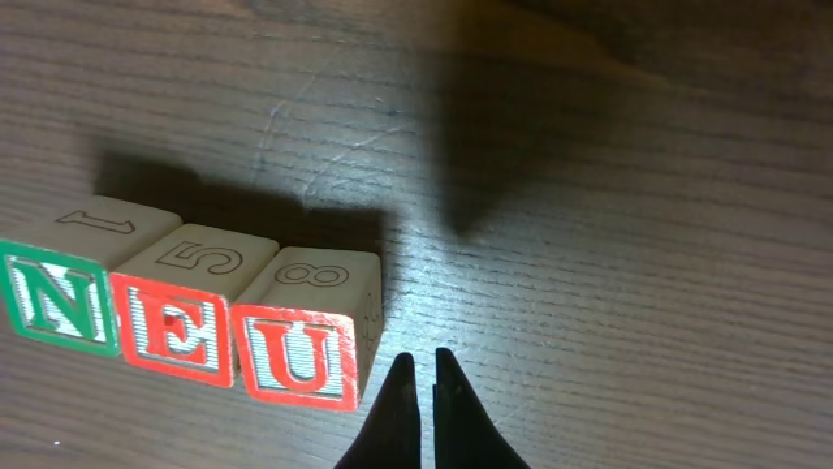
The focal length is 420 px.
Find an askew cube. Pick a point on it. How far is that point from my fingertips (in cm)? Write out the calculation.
Where the fingertips would meet: pixel (411, 387), depth ≈ 9.5 cm
Askew cube: pixel (59, 254), depth ≈ 9.9 cm
Ahead = object depth − fingertip depth = 9.9 − 9.5 = 0.4 cm
Right of the fingertips ≈ -8.3 cm
Down from the fingertips ≈ -3.0 cm
Distance = √(ahead² + right² + down²) = √(0.4² + (-8.3)² + (-3.0)²) = 8.8 cm
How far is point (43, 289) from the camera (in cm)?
10.3
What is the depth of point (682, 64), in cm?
9.2
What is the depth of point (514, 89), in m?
0.099
